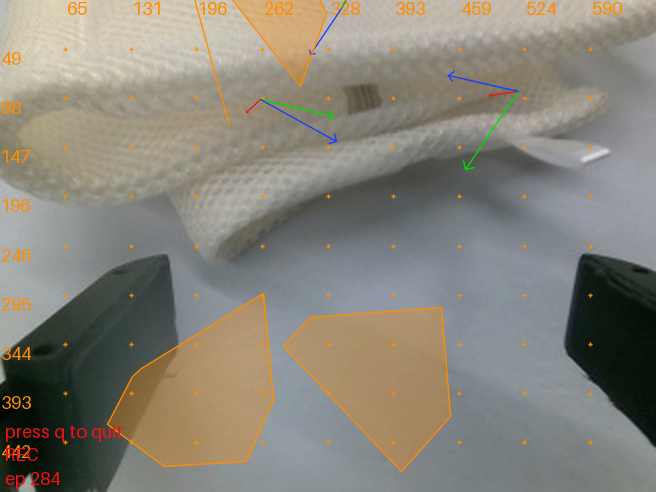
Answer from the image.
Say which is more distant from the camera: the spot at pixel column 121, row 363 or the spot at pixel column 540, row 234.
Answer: the spot at pixel column 540, row 234
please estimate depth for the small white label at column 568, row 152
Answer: 17.6 centimeters
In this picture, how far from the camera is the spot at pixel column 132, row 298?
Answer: 8.0 centimeters
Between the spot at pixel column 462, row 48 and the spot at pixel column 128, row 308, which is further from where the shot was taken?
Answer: the spot at pixel column 462, row 48
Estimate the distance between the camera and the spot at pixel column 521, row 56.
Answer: 14.3 centimeters
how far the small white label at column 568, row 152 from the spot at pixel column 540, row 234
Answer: 4.0 centimeters
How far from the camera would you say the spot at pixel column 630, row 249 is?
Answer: 15.7 centimeters
